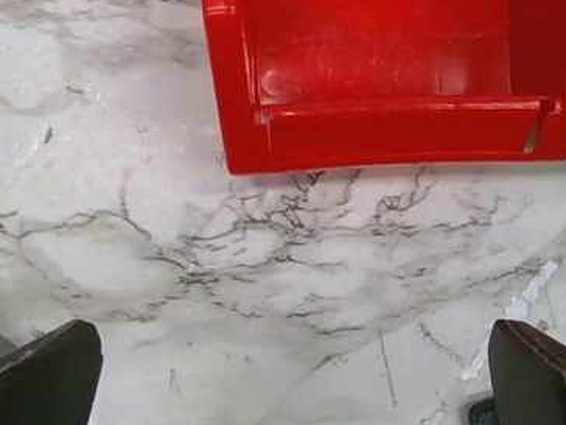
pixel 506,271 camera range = 10 inches
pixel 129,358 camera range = 10 inches
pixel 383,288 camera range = 10 inches
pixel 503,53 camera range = 10 inches
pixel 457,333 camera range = 10 inches
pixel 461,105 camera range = 8 inches
